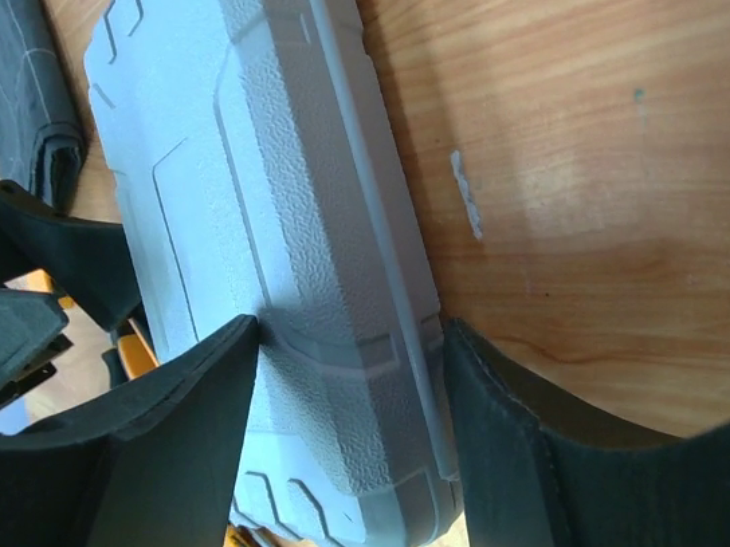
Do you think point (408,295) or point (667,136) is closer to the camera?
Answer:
point (667,136)
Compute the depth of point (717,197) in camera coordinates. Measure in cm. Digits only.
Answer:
10.6
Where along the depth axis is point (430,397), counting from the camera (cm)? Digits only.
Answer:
13.7
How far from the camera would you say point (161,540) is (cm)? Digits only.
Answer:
8.2
